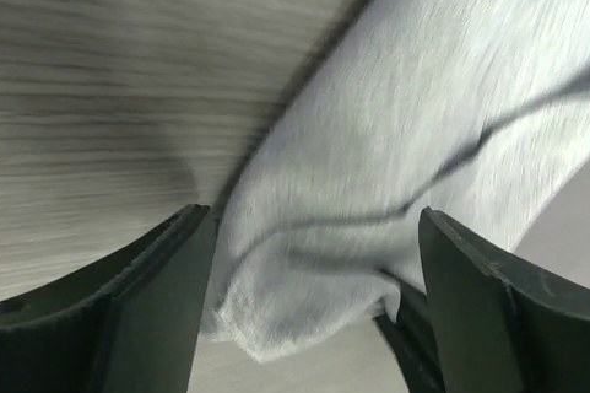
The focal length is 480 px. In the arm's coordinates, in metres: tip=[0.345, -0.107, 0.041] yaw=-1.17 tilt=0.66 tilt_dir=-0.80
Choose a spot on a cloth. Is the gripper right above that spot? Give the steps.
Cloth: pixel (519, 35)
Spot straight below the gripper: (267, 169)
Error right in the image ~ 0.123 m
Error up in the image ~ 0.023 m
Image right, in the arm's axes = (cos(yaw), sin(yaw)) = (cos(-1.17), sin(-1.17)) = (0.390, -0.921)
Image up, in the arm's axes = (-sin(yaw), cos(yaw)) = (0.921, 0.390)
Move = error right * image right + error up * image up = 0.123 * (0.390, -0.921) + 0.023 * (0.921, 0.390) = (0.069, -0.104) m
Goal = tip + move = (0.345, -0.107) + (0.069, -0.104) = (0.414, -0.211) m
Distance to move = sqrt(0.069**2 + (-0.104)**2) = 0.125 m
Lined up (within 0.02 m)? 0.125 >= 0.02, so no
